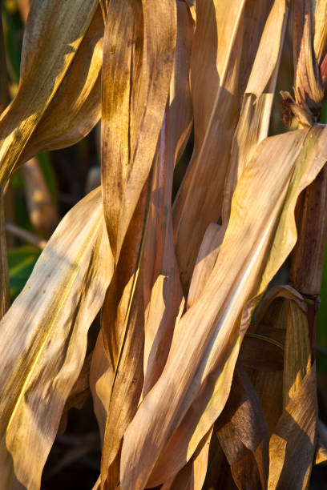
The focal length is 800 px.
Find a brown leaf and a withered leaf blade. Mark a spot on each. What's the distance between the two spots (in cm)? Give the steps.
Brown leaf: at (295, 438), depth: about 76.7 cm
Withered leaf blade: at (245, 435), depth: about 74.7 cm
Offset in the image plane: about 5.0 cm
Depth offset = 76.7 - 74.7 = 2.0 cm
Total distance = sqrt(offset in the image plane^2 + depth offset^2) = sqrt(5.0^2 + 2.0^2) = 5.4 cm
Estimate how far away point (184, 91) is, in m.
0.79
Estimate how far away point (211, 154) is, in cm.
78.8
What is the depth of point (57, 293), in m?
0.78
